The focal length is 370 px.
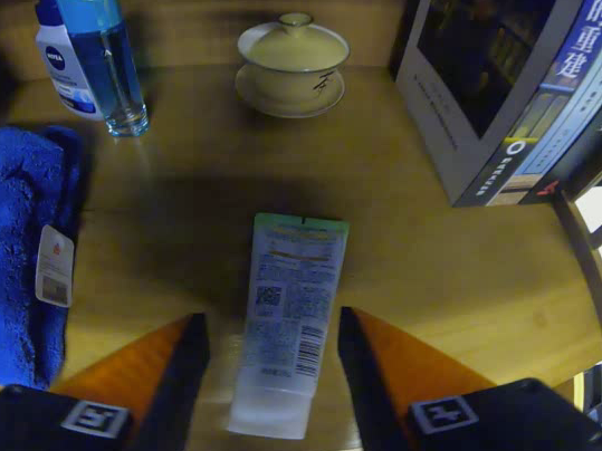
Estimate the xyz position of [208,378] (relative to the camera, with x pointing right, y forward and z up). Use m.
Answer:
(-0.048, 0.181, -0.099)

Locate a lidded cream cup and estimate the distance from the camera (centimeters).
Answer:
(292, 53), 23.2 centimeters

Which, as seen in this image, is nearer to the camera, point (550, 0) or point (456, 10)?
point (550, 0)

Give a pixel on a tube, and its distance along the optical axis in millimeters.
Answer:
[287, 319], 195 millimeters

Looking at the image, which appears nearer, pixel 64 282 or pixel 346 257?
pixel 64 282

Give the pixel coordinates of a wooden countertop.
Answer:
(443, 275)

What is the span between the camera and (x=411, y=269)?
0.747 feet

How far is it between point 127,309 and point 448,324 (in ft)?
0.634

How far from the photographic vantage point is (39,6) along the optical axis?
0.159 metres

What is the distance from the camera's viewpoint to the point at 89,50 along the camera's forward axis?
176 mm

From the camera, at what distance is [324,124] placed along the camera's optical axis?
291mm

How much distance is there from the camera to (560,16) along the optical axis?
118 mm

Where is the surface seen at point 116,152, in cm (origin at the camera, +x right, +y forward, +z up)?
(-14.4, 25.5, 6.2)

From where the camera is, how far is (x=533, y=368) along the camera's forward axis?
0.193 meters

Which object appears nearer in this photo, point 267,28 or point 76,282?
point 76,282

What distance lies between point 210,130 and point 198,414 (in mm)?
234

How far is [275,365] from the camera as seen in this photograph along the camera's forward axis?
0.180m

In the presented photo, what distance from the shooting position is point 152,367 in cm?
10.4

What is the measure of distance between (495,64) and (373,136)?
127 mm

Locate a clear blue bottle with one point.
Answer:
(106, 58)

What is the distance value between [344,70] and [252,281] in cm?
26.1
